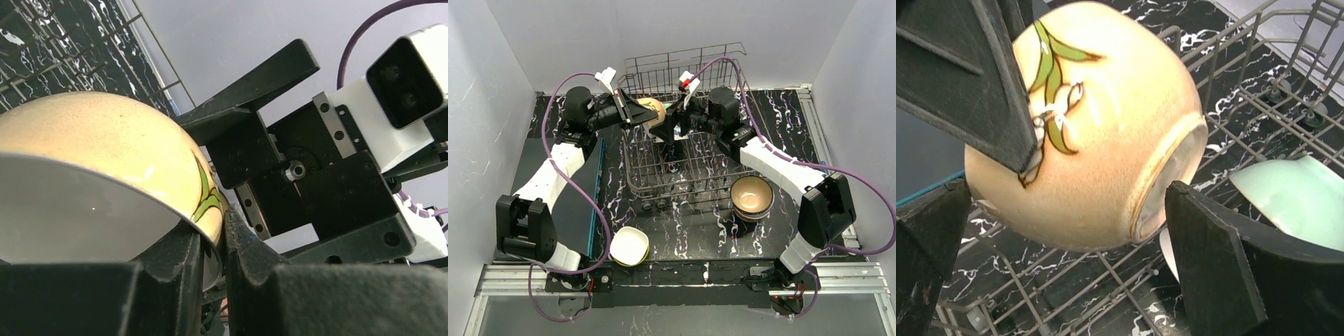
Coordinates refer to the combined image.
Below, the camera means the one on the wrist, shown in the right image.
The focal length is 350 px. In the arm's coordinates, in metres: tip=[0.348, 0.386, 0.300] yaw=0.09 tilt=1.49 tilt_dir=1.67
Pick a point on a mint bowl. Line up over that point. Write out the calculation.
Mint bowl: pixel (1305, 200)
Where the gripper would land: (1065, 187)
Error right in the image ≈ 0.169 m
Error up in the image ≈ 0.052 m, ignoring height (the point only appears below the landing spot because of the viewpoint)
Image right, in the arm's axes = (cos(yaw), sin(yaw)) = (cos(0.09), sin(0.09)) = (0.996, 0.090)
Image up, in the arm's axes = (-sin(yaw), cos(yaw)) = (-0.090, 0.996)
Move = error right × image right + error up × image up = 0.169 × (0.996, 0.090) + 0.052 × (-0.090, 0.996) = (0.164, 0.067) m
Goal = tip + move = (0.348, 0.386) + (0.164, 0.067) = (0.512, 0.453) m
Length of the move = √(0.164² + 0.067²) = 0.177 m
Lined up before moving (within 0.02 m)? 0.177 ≥ 0.02, so no
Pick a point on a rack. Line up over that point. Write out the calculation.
Rack: pixel (1256, 96)
Where the gripper would land: (1065, 187)
Error right in the image ≈ 0.209 m
Error up in the image ≈ 0.246 m
Image right, in the arm's axes = (cos(yaw), sin(yaw)) = (cos(0.09), sin(0.09)) = (0.996, 0.090)
Image up, in the arm's axes = (-sin(yaw), cos(yaw)) = (-0.090, 0.996)
Move = error right × image right + error up × image up = 0.209 × (0.996, 0.090) + 0.246 × (-0.090, 0.996) = (0.186, 0.264) m
Goal = tip + move = (0.348, 0.386) + (0.186, 0.264) = (0.534, 0.650) m
Length of the move = √(0.186² + 0.264²) = 0.323 m
Lined up before moving (within 0.02 m)? 0.323 ≥ 0.02, so no
